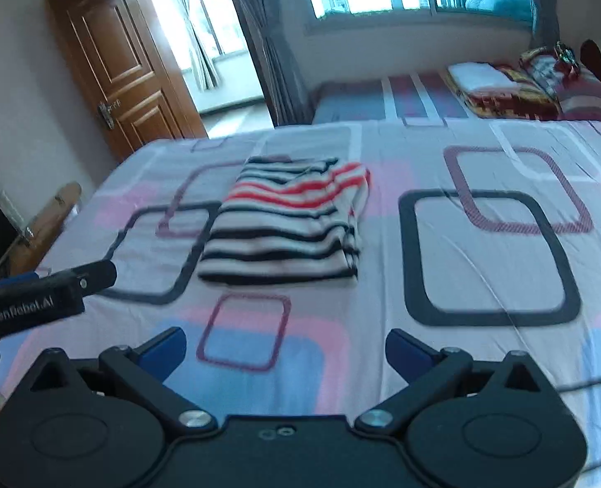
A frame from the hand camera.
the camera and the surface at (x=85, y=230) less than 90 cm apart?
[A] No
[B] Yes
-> B
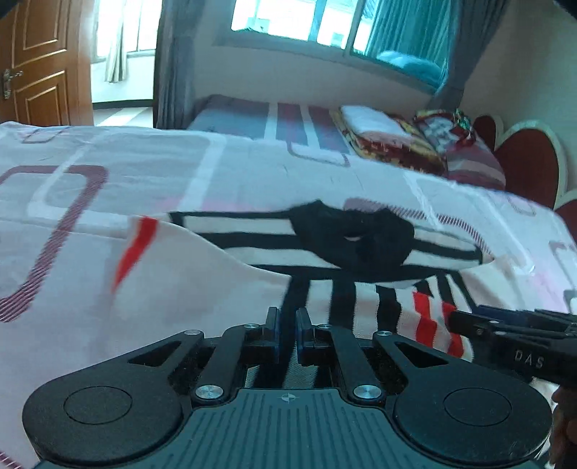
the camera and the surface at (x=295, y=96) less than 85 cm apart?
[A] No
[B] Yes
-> A
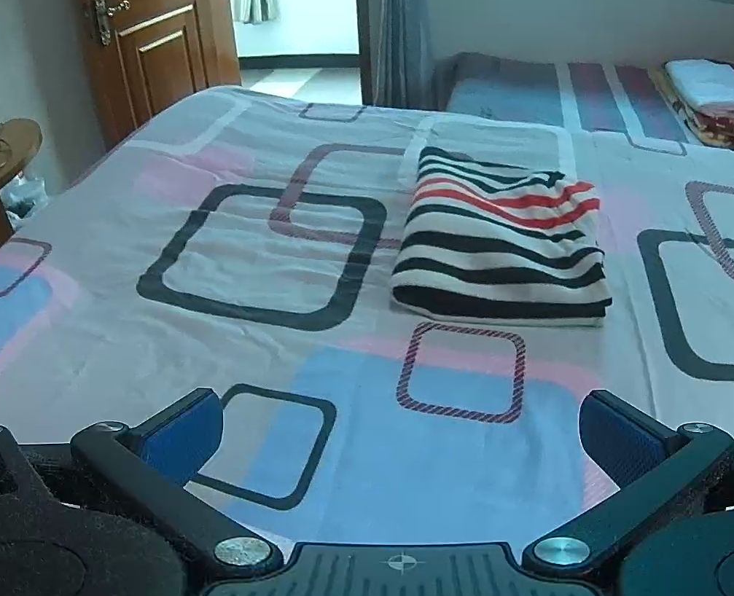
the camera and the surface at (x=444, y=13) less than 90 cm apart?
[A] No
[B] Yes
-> A
